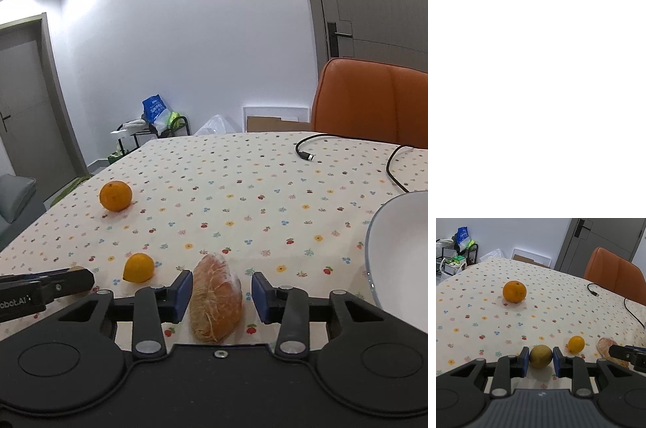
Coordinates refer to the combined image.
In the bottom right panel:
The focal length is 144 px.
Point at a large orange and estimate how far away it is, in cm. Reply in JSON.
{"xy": [514, 291], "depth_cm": 23.9}
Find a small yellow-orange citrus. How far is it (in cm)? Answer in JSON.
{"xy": [576, 344], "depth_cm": 19.0}
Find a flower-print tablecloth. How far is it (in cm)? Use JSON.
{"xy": [466, 310], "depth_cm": 19.9}
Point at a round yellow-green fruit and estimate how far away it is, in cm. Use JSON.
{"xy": [541, 356], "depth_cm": 13.7}
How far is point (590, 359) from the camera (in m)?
0.20
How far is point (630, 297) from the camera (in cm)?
67.9
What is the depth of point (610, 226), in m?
1.29
